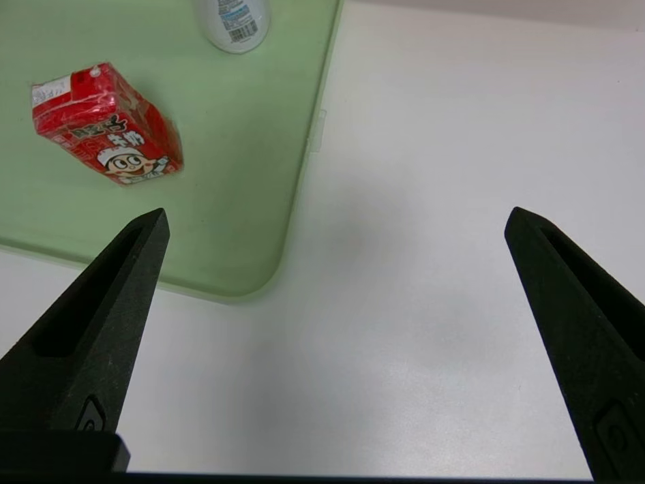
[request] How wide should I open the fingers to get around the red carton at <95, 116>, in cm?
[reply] Approx. 5.2cm.
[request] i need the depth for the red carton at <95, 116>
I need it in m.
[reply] Approx. 0.228m.
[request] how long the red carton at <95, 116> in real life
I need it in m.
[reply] Approx. 0.085m.
